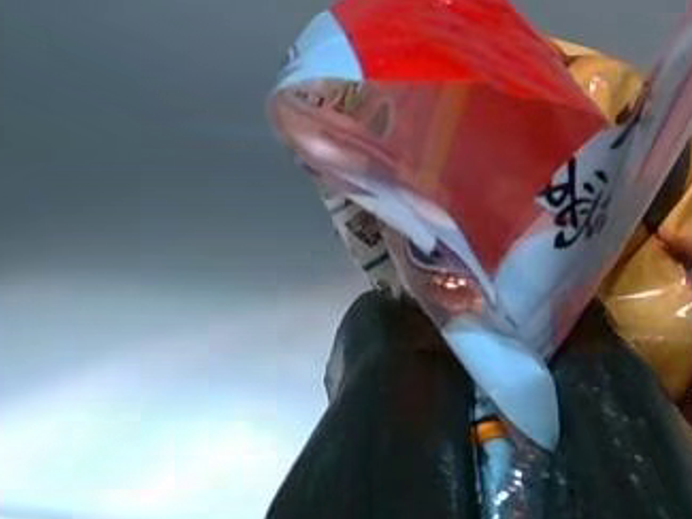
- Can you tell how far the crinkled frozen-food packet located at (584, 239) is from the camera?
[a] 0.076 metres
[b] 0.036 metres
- a
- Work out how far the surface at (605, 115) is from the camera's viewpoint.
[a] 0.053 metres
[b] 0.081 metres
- b
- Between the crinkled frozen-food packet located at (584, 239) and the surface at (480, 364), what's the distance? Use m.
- 0.016 metres
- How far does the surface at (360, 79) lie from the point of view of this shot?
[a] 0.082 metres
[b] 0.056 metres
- a
